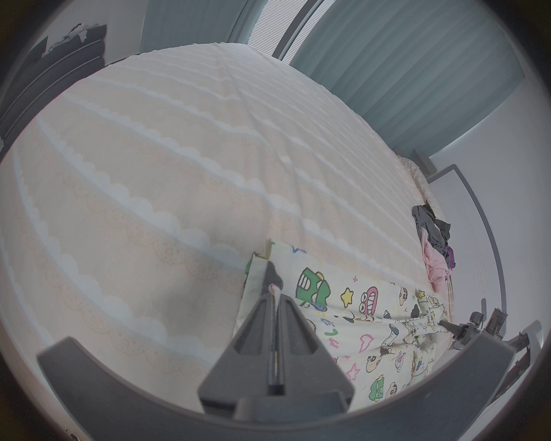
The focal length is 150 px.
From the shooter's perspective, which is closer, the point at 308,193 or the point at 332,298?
the point at 332,298

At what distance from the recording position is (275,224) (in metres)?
0.157

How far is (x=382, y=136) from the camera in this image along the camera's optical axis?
1.179m

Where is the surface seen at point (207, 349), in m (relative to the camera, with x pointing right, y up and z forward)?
(-0.050, -0.096, 0.084)

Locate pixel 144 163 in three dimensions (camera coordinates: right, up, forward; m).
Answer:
(-0.132, 0.058, 0.115)

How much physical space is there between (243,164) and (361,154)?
425mm

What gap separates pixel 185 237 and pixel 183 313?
60 millimetres

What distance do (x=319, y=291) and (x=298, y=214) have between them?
90 millimetres

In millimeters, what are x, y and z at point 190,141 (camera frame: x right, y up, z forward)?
(-100, 94, 151)

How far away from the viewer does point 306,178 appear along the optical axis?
0.218m

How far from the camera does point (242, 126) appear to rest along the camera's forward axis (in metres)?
0.199

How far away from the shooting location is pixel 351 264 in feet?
0.618

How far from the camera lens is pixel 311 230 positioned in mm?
178

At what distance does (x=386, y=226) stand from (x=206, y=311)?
38.2 centimetres

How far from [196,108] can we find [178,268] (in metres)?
0.224

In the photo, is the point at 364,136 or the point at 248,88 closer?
the point at 248,88

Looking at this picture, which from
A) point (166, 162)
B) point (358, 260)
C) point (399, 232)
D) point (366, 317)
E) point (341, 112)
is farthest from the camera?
point (341, 112)

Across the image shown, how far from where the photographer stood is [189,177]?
0.439 ft

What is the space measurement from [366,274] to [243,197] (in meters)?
0.206

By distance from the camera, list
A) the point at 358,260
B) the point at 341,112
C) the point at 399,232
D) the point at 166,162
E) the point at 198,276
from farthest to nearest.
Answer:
the point at 341,112, the point at 399,232, the point at 358,260, the point at 166,162, the point at 198,276

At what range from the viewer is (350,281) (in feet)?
0.542

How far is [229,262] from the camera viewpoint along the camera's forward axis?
4.75 inches

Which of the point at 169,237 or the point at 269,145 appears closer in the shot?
the point at 169,237
